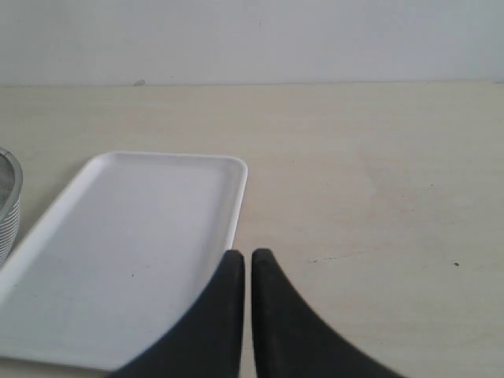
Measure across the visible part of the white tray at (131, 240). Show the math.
Actual size ≈ 27.2 cm
Opposite edges: (36, 360), (201, 155)
Apparent size = √((201 − 36)² + (360 − 155)²) = 263 px
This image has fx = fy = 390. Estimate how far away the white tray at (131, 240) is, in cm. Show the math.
Depth = focal length × actual size ÷ apparent size = 390 × 27.2 ÷ 263 = 40.3 cm
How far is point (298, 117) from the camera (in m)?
0.58
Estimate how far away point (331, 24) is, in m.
0.62
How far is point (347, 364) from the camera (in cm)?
6.2
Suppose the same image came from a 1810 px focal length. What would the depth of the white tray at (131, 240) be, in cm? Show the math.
Depth = focal length × actual size ÷ apparent size = 1810 × 27.2 ÷ 263 = 187.2 cm
